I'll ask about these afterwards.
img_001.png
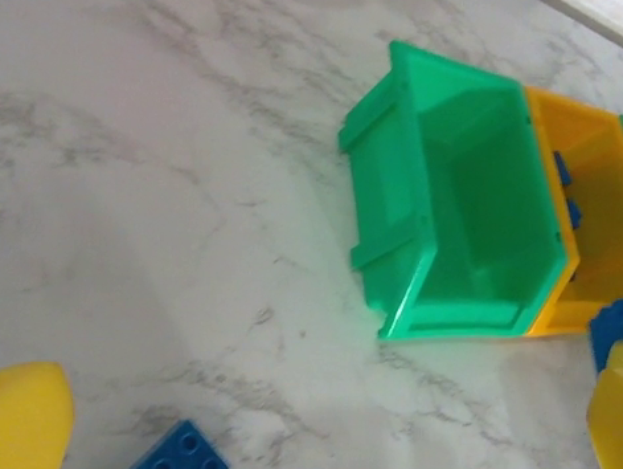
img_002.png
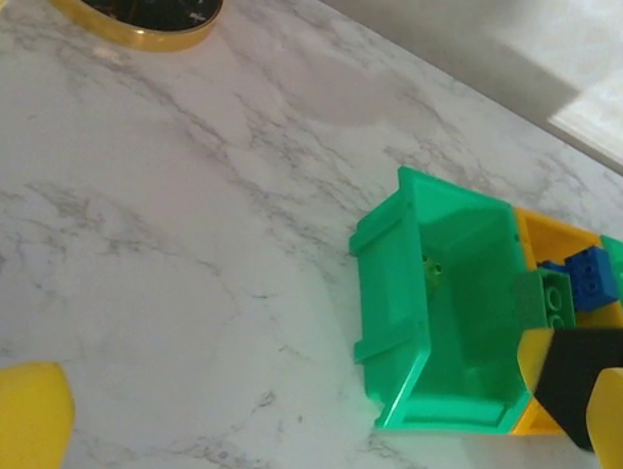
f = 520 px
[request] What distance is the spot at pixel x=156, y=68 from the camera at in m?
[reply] Depth: 0.412 m.
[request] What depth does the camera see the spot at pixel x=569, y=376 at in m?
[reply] 0.236 m or so.
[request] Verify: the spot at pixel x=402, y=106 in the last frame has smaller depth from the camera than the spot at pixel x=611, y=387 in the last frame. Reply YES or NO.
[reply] NO
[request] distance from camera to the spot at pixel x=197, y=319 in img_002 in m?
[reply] 0.341 m.
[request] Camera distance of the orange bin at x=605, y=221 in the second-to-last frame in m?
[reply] Depth: 0.428 m.
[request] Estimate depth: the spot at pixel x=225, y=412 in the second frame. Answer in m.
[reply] It's roughly 0.324 m from the lens.
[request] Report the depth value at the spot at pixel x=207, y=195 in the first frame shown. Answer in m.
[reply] Its depth is about 0.317 m.
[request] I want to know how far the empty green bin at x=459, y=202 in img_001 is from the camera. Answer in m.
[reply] Depth: 0.413 m.
